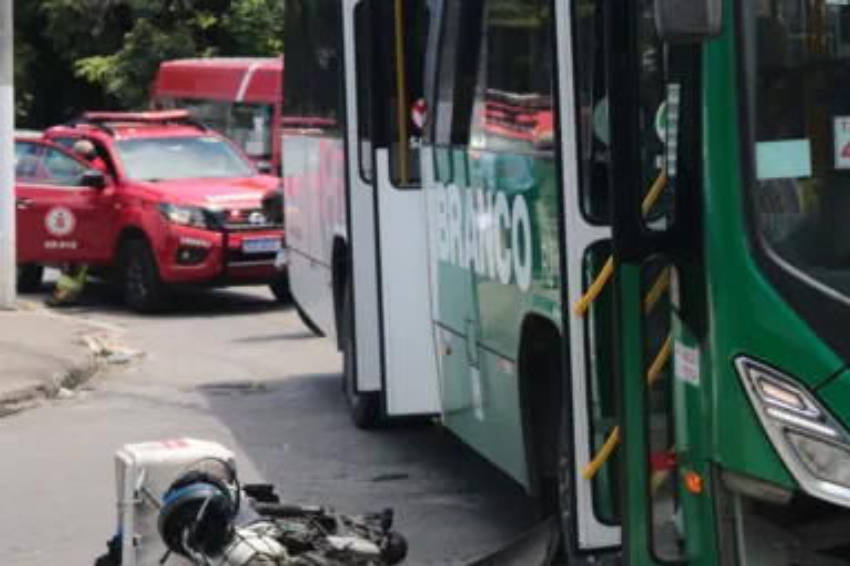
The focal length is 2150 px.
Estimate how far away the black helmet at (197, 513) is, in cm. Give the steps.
Endpoints: (197, 471), (198, 552)
Physical size ≈ 28.6 cm
Size in pixels = sqrt((198 - 197)^2 + (552 - 471)^2) = 81 px
Distance = focal length * physical size / size in pixels = 2150 * 28.6 / 81 = 759.1 cm
